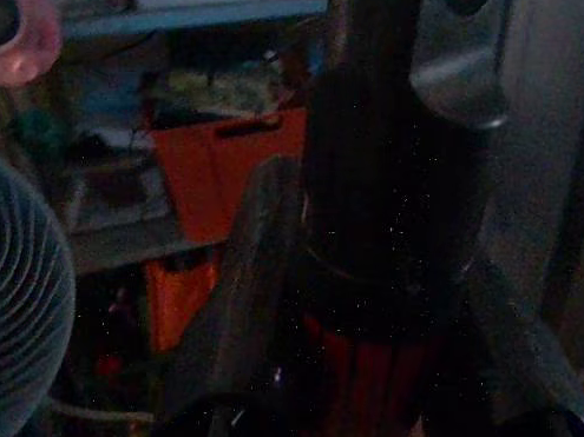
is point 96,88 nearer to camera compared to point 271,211 No.
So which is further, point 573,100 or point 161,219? Point 161,219.
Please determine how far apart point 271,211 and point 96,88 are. 94.2 cm.
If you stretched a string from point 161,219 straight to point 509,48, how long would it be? 67.9 cm.
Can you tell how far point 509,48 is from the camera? 80.7 cm.
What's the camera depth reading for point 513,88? 82.1 cm.
